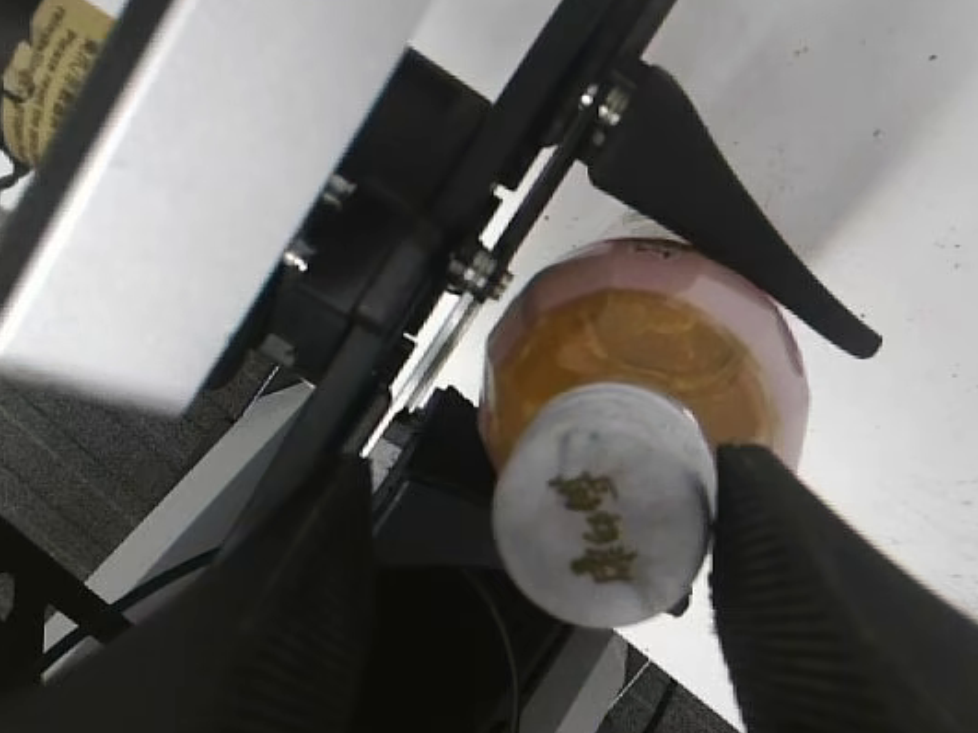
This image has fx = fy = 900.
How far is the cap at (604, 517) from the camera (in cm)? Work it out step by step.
Real span ~ 3.4 cm
Opposite edges: (604, 382), (604, 628)
Span in the image = 628 - 382 = 246 px
Depth = focal length * real span / span in the image = 900 * 3.4 / 246 = 12.4 cm
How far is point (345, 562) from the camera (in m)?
0.105
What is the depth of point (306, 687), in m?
0.092
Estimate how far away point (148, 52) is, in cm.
9.5
